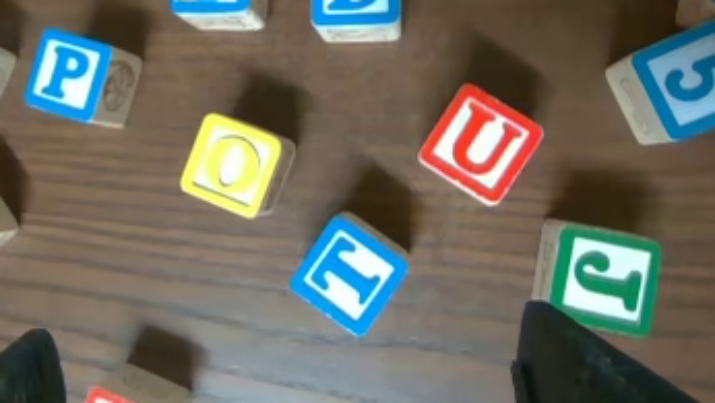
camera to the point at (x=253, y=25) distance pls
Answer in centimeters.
25.4 cm
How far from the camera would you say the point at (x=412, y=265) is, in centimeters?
25.8 cm
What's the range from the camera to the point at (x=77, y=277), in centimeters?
26.9 cm
